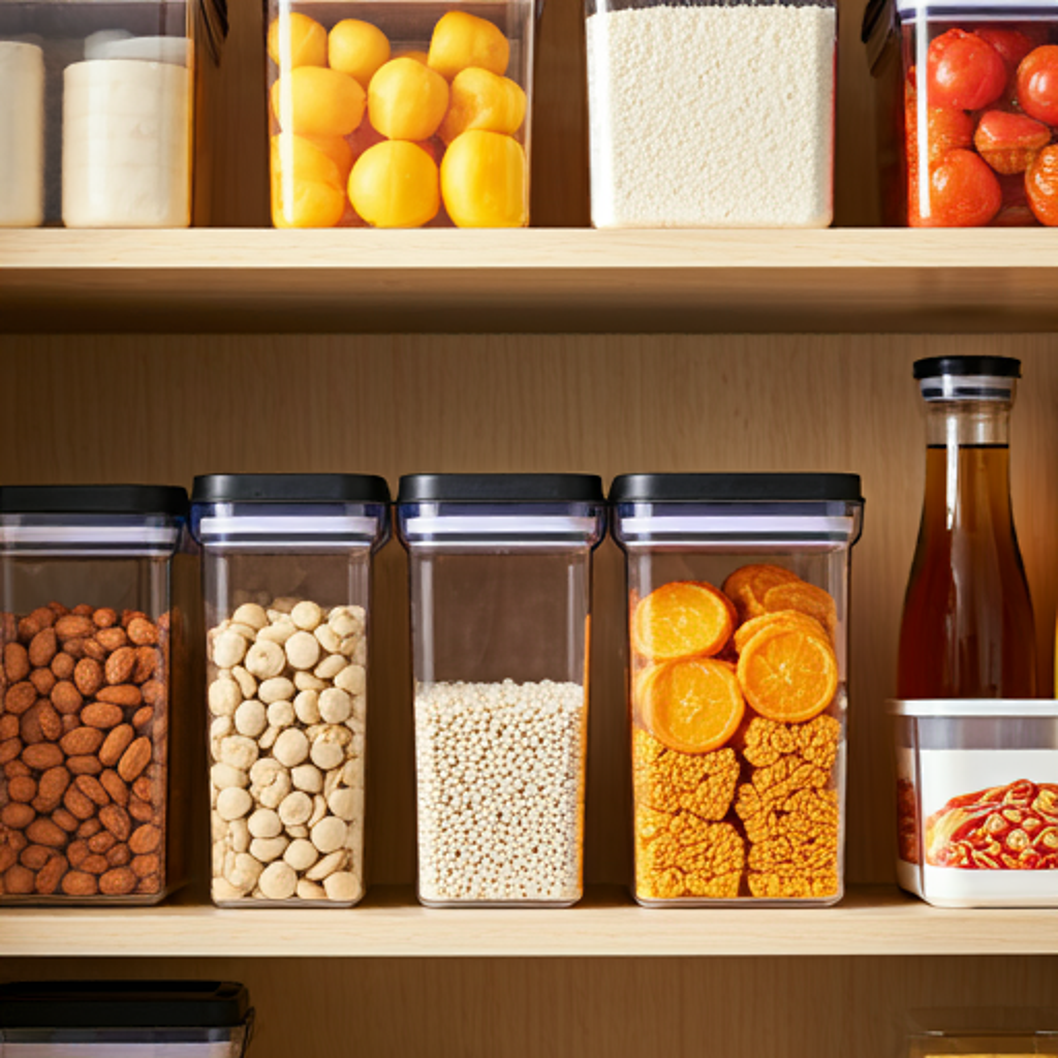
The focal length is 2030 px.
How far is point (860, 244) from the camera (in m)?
1.123
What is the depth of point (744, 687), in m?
1.132
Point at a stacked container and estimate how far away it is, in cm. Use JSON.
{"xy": [499, 680], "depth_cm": 114.4}
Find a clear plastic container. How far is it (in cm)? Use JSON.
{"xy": [288, 680], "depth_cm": 113.1}
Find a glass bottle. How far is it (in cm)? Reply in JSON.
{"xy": [968, 542], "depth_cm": 124.5}
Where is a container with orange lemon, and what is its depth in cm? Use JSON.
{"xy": [738, 685], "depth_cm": 113.2}
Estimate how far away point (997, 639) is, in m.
1.228
